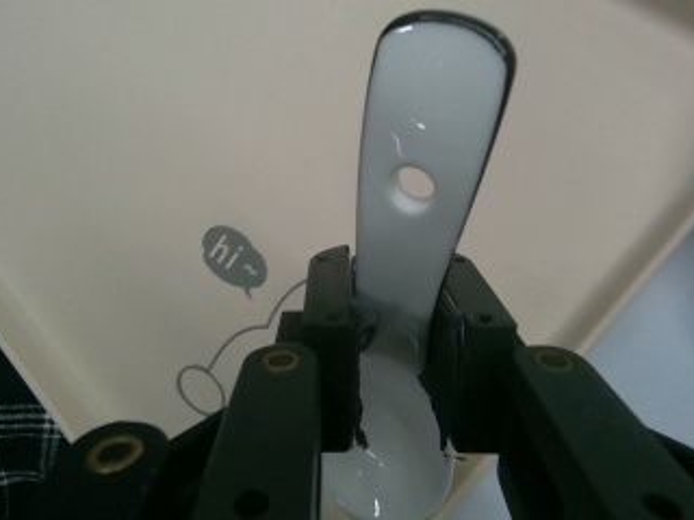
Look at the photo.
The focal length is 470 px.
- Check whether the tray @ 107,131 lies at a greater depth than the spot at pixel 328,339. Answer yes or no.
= Yes.
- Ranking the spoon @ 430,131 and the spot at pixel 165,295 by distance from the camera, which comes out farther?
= spot at pixel 165,295
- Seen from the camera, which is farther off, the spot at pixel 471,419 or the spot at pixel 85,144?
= spot at pixel 85,144
